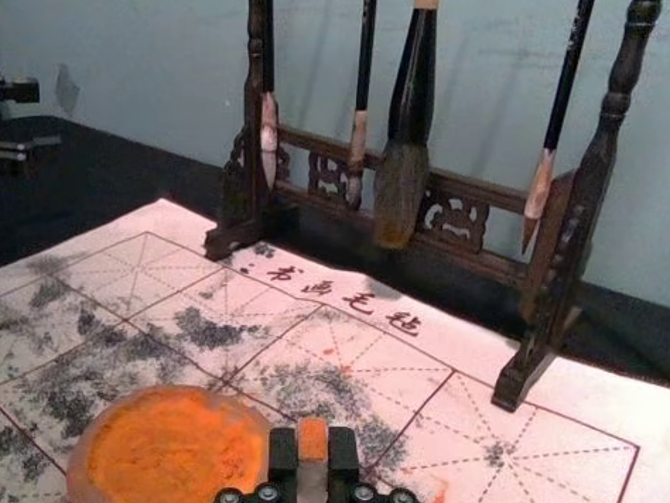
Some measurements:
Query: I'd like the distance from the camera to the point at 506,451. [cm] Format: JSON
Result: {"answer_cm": 29.0}
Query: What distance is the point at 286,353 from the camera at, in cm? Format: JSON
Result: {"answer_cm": 34.5}
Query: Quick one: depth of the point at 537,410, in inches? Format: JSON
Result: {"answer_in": 12.5}
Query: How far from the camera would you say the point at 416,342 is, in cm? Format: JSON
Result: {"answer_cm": 36.4}
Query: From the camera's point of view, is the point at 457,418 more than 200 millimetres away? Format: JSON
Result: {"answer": true}
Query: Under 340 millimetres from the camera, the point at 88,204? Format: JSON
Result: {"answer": false}
